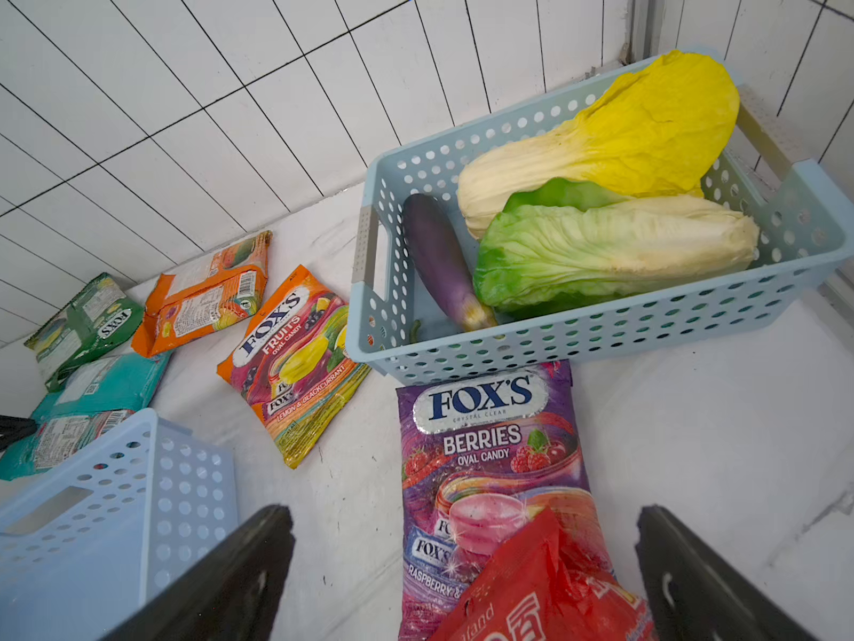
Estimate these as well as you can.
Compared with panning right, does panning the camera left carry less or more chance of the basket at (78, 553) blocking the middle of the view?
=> more
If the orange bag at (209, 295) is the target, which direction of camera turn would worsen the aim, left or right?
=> right
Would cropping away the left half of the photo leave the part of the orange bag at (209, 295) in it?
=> no
